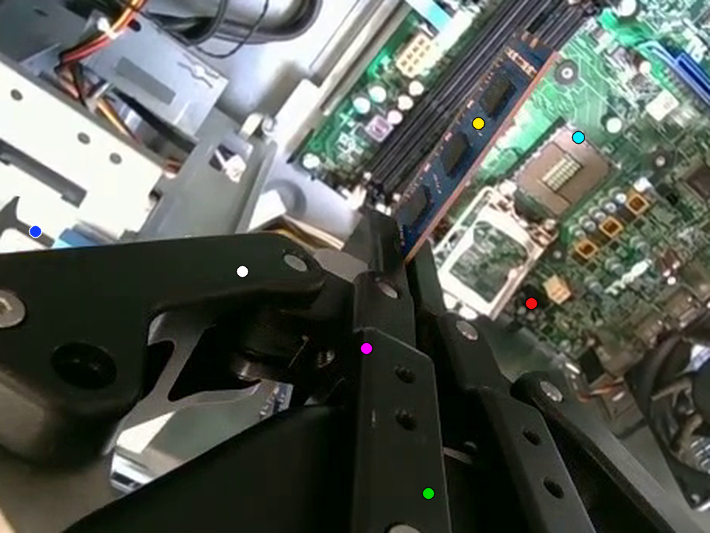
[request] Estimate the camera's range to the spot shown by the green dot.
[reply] 7.0 cm.
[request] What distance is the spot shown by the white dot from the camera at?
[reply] 10.1 cm.
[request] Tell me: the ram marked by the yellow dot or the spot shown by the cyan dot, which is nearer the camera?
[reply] The ram marked by the yellow dot.
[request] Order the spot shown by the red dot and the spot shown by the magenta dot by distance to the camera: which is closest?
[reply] The spot shown by the magenta dot.
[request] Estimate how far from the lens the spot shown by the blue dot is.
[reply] 19.6 cm.
